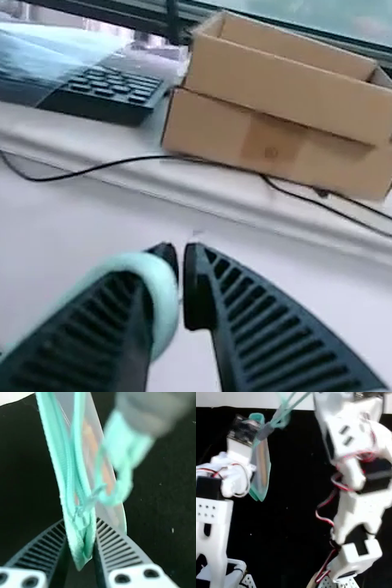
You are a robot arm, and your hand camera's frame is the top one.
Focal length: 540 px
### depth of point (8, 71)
around 55.2 centimeters

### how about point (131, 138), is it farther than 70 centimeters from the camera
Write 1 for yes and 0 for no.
0

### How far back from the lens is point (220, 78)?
around 39.7 centimeters

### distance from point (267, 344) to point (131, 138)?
around 41.9 centimeters

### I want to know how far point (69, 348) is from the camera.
around 9.7 centimeters

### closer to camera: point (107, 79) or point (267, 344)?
point (267, 344)

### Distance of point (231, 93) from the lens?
around 39.9 centimeters

